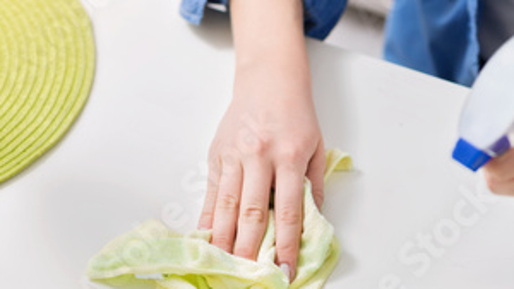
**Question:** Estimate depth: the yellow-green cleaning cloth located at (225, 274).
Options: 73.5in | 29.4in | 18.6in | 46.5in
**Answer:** 46.5in

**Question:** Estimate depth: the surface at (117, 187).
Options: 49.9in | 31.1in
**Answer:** 49.9in

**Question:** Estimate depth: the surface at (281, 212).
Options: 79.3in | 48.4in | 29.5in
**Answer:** 48.4in

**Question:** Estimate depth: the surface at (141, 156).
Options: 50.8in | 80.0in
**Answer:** 50.8in

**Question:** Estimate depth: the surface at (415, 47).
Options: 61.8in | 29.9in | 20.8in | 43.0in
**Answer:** 61.8in

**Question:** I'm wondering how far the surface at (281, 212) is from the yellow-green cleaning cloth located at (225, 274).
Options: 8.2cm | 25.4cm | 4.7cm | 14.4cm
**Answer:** 8.2cm

